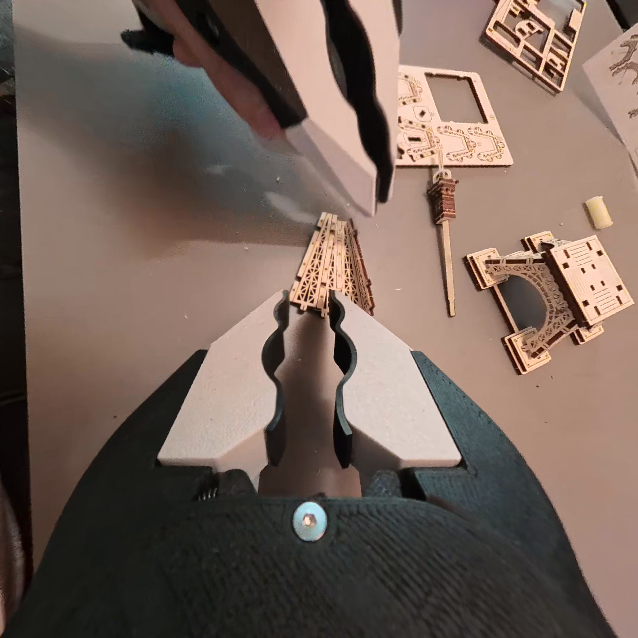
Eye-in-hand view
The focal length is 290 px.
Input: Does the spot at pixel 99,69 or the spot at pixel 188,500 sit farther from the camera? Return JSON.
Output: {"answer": "spot at pixel 99,69"}
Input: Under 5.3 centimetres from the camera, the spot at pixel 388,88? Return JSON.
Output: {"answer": false}
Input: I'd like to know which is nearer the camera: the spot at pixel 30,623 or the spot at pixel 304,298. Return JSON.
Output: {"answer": "spot at pixel 30,623"}
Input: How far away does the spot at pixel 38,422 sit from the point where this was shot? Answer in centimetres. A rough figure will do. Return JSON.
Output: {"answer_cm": 12}
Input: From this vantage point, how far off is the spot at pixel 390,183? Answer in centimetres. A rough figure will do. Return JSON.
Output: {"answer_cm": 15}
